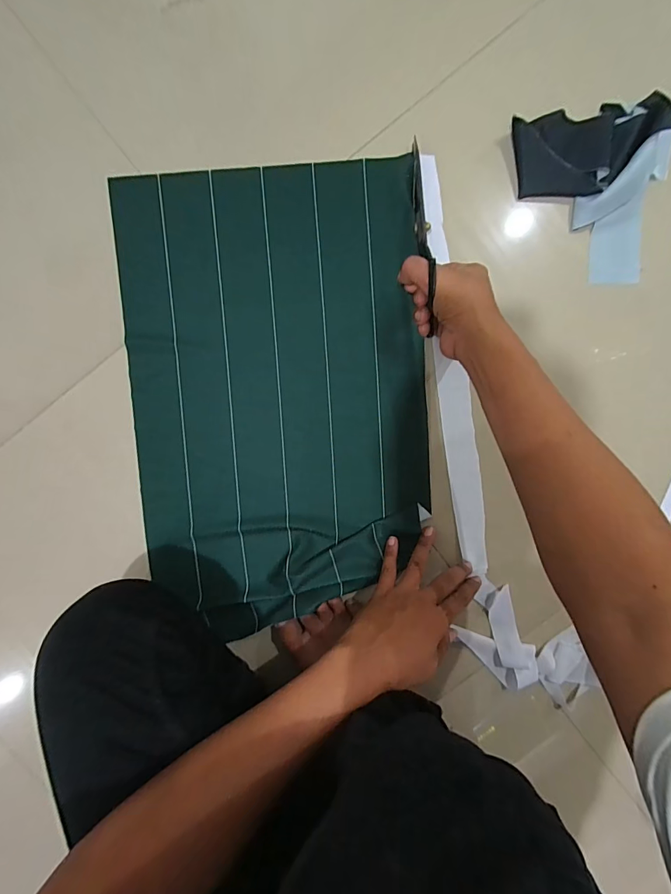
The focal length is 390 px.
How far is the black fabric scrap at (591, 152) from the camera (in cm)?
43.4
